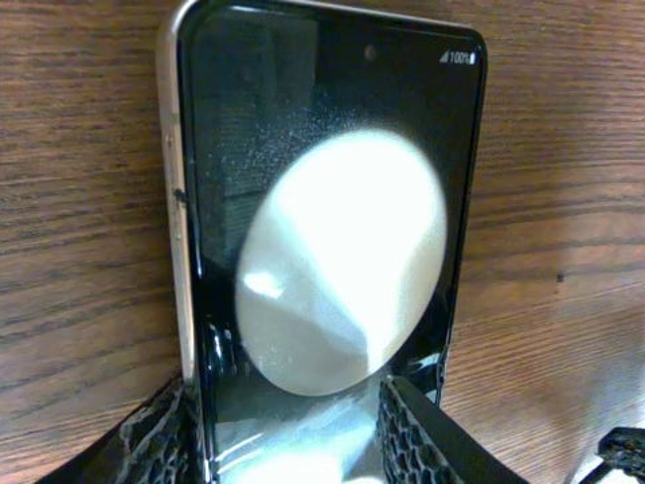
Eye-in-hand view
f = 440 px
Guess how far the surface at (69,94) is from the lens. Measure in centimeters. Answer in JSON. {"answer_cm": 7.0}
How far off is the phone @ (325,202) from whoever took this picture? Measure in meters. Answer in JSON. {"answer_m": 0.083}
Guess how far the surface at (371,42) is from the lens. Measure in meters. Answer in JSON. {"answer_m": 0.076}
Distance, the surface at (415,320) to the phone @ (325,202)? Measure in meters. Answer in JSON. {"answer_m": 0.039}
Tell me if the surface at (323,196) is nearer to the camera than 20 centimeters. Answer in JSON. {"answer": true}
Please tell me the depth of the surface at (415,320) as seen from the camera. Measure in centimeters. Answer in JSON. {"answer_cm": 10.3}
